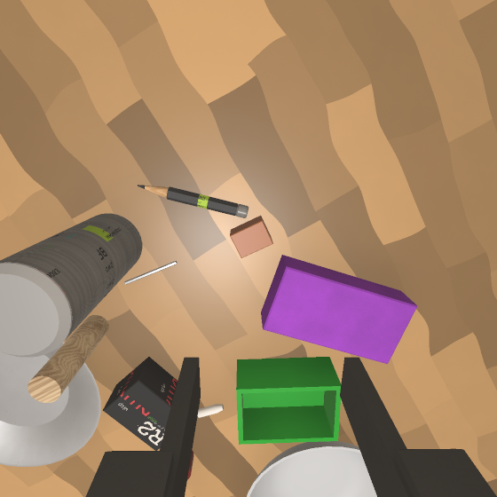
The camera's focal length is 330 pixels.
does the tool need to go right to center on the pencil

no

Tell me the horizontal and vertical moves to align the end effector with the box at pixel <144, 402>. Tell me briefly.

About 9.9 centimetres left and 15.1 centimetres down.

In the gripper's own coordinates, how far up or down is the tray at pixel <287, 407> from its approach axis? Tell me briefly.

18.9 centimetres down in the wrist view.

Is the tray to the gripper's left or to its right? Answer in a sentence.

The answer is right.

Looking at the image, does the can at pixel <62, 282> sit to the right of the end effector?

no

How much lateral travel brings the tool tip in line with the cylinder at pixel <67, 360>? Tell me briefly.

From here, 14.2 centimetres left.

How far forward until the jaws are level with the can at pixel <62, 282>? Tell me briefly.

Roughly 6.3 centimetres.

Could you estimate how far the box at pixel <144, 402> is from the camera? Tell me briefly.

Around 30.0 centimetres.

